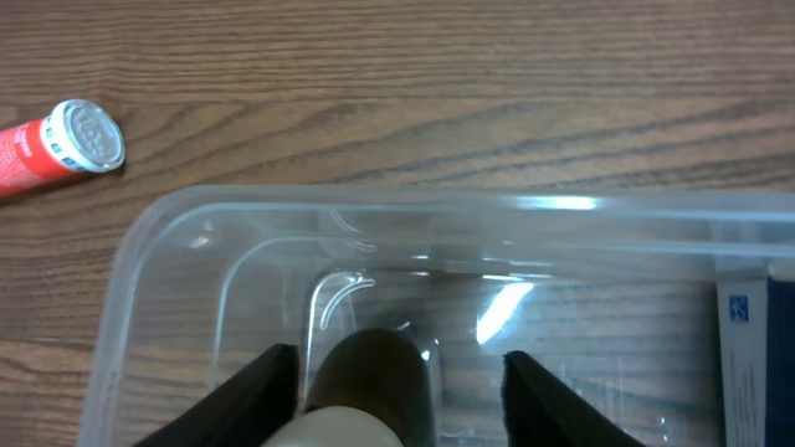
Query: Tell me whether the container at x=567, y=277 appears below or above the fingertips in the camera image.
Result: Above.
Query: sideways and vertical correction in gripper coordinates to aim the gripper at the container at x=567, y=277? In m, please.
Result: 0.071m right; 0.022m down.
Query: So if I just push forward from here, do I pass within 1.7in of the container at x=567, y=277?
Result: No.
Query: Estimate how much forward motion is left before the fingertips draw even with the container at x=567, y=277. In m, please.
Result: 0.072m.
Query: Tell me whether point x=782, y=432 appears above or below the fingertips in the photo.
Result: Below.
